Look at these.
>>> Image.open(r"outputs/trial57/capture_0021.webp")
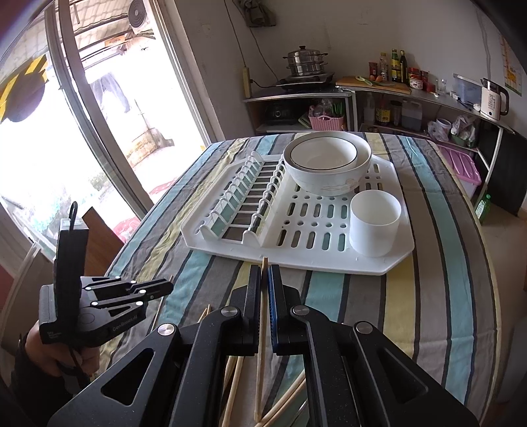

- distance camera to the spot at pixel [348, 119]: 101.2 cm
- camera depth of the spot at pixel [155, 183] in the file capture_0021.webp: 228.8 cm
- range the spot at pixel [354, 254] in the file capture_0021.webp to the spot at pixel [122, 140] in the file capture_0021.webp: 361.5 cm
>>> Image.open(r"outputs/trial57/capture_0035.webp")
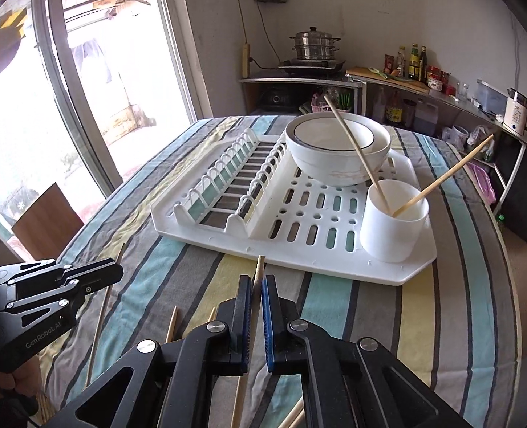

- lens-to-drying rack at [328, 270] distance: 20.8 cm
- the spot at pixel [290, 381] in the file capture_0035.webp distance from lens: 14.9 cm
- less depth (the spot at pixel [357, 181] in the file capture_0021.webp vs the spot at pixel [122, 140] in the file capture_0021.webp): the spot at pixel [357, 181] in the file capture_0021.webp
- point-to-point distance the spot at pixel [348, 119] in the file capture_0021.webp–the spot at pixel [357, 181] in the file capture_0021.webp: 97.5 cm
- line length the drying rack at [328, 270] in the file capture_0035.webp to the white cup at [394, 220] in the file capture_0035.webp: 7.9 cm
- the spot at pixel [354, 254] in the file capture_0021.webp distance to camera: 24.7 cm
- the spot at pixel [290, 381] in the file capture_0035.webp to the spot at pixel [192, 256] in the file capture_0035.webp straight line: 18.0 cm
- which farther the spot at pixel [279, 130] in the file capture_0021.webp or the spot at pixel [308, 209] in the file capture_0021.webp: the spot at pixel [279, 130] in the file capture_0021.webp
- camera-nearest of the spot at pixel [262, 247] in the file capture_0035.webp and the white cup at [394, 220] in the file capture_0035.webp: the white cup at [394, 220] in the file capture_0035.webp
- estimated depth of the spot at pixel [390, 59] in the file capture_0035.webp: 98.6 cm
